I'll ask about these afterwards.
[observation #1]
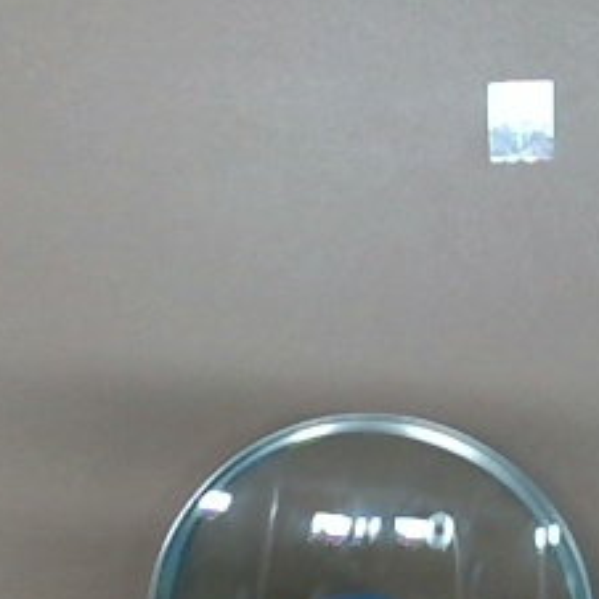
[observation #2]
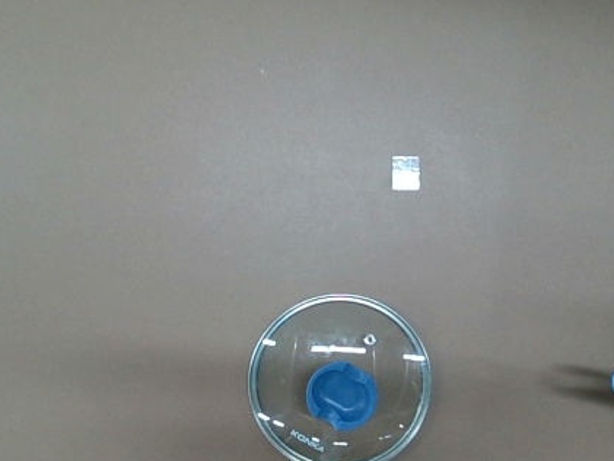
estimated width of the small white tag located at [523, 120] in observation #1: 25 mm
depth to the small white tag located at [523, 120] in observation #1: 392 mm
